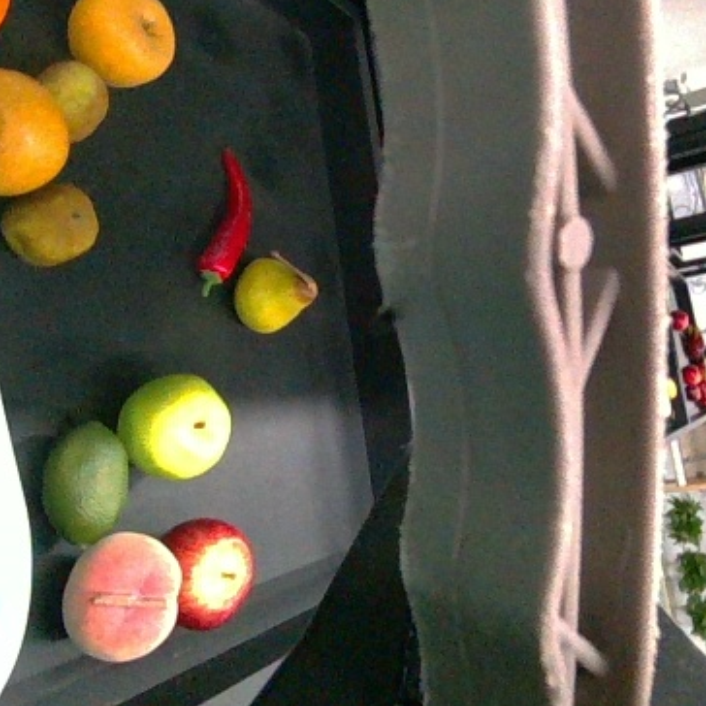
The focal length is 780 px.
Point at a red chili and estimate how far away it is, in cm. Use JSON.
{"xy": [222, 256], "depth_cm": 72.0}
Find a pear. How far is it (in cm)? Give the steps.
Location: (272, 291)
Edge pixels: (242, 321), (295, 268)
Apparent size = √((295 - 242)² + (321 - 268)²) = 75 px
True size ≈ 7.3 cm
Depth = focal length × true size / apparent size = 780 × 7.3 / 75 = 75.9 cm
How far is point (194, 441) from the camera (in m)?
0.574
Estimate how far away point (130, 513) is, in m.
0.583
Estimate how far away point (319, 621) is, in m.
0.067
